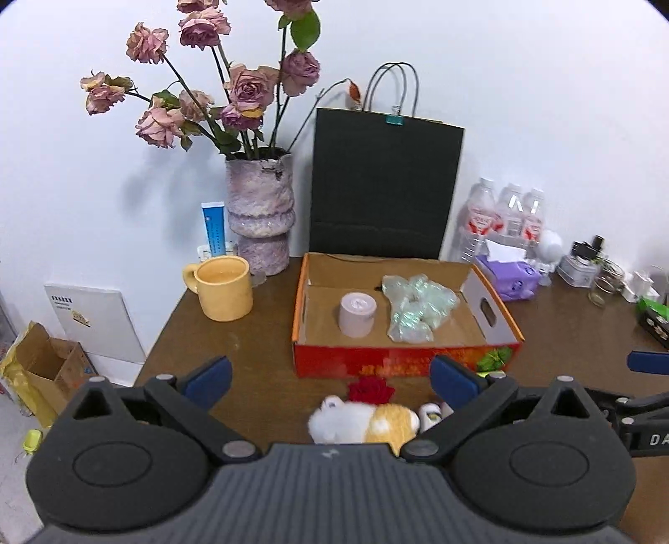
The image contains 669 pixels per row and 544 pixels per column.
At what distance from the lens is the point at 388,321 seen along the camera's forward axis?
20.66 inches

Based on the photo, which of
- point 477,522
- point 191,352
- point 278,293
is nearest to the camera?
point 477,522

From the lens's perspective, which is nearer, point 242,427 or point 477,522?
point 477,522

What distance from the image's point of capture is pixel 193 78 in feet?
1.637

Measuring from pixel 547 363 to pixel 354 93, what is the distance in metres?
0.605

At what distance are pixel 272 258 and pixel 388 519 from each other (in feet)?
1.949

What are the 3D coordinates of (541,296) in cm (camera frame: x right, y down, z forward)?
(49.6, 3.5, 62.1)

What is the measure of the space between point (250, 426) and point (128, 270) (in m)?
0.667

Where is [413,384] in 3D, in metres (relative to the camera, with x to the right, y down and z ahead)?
(0.115, 0.146, 0.414)

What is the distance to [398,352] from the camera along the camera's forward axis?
38.3 cm

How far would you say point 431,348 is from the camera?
380mm

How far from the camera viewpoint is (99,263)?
0.745m

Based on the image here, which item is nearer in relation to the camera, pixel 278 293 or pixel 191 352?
pixel 191 352

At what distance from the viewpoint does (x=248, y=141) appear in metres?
0.466

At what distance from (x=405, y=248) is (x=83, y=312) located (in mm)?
1052

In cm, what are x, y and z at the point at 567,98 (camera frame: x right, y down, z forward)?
(55.6, -43.0, 48.1)

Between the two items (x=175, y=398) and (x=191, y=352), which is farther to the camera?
(x=191, y=352)

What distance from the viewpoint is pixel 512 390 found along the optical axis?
0.081 meters

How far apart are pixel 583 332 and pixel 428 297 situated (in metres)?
0.394

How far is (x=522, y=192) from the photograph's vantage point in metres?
0.624

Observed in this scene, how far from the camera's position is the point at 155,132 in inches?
13.17

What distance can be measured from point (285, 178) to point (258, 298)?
22.4cm

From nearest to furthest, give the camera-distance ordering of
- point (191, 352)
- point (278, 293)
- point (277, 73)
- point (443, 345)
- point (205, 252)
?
point (277, 73) < point (191, 352) < point (443, 345) < point (278, 293) < point (205, 252)
